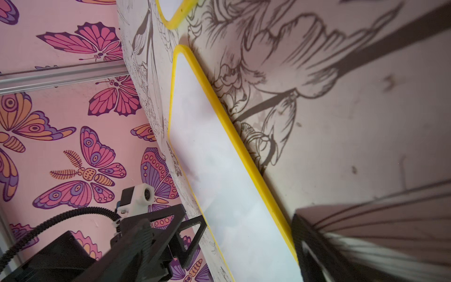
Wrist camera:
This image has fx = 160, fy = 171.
Please say distance from gripper finger tip until the whiteboard near column 219, row 183.
=> ~0.077m.
